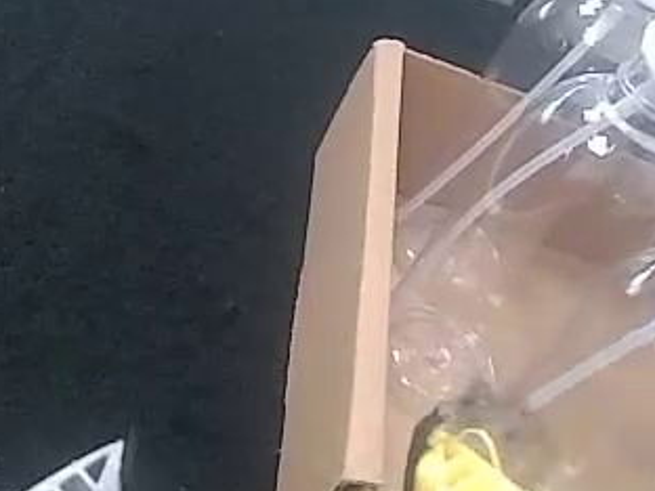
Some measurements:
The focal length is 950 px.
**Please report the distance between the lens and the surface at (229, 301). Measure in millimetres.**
It's 277 mm away.

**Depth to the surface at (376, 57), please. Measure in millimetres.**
It's 283 mm away.

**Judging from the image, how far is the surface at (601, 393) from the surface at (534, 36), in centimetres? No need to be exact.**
The distance is about 10 cm.

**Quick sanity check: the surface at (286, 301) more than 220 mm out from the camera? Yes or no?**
yes

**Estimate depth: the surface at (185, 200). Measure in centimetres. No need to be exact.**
It's about 30 cm away.

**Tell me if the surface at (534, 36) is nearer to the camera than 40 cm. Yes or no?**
yes

